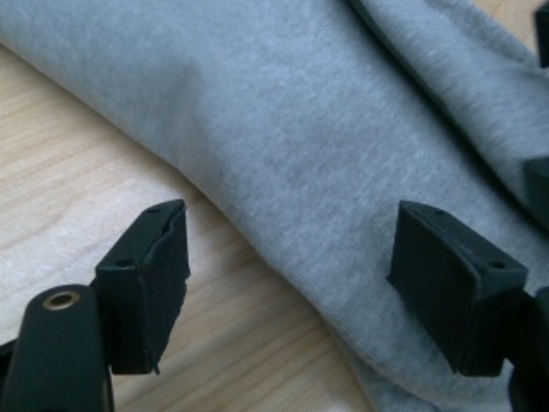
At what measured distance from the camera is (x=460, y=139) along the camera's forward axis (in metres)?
0.122

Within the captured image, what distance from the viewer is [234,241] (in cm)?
12.8

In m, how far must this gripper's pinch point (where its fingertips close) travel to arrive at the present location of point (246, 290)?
0.025

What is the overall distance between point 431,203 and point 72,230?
0.111 metres

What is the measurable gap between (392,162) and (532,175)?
1.39 inches

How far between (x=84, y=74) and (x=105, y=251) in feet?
0.203

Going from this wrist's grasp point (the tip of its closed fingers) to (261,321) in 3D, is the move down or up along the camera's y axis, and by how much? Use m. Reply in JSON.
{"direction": "down", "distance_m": 0.030}

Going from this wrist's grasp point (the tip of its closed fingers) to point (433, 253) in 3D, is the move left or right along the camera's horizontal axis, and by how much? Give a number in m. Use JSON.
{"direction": "right", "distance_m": 0.030}

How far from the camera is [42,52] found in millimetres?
126

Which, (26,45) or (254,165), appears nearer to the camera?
(254,165)

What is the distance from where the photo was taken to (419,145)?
116 millimetres

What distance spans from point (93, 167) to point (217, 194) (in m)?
0.060

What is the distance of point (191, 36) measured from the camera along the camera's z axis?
0.423 ft

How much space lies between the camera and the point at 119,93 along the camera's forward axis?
0.125 m

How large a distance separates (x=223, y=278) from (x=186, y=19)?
9.3cm

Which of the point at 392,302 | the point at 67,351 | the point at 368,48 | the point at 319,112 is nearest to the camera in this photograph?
the point at 67,351

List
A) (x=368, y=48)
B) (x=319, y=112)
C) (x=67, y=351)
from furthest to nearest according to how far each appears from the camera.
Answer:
1. (x=368, y=48)
2. (x=319, y=112)
3. (x=67, y=351)

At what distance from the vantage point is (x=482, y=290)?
6.7cm

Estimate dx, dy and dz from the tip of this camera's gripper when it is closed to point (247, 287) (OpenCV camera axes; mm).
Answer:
(-12, 19, 9)

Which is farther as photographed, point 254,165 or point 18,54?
point 18,54

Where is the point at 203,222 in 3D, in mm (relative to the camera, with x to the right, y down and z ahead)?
(-25, 6, 129)

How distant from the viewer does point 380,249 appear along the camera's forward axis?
0.320 ft

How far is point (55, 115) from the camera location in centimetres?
13.5

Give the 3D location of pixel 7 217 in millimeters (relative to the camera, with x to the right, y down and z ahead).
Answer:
(-88, 4, 117)

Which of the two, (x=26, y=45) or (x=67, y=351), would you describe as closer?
(x=67, y=351)

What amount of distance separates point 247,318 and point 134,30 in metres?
0.104

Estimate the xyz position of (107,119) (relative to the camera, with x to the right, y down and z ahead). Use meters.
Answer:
(-0.064, -0.033, 0.138)
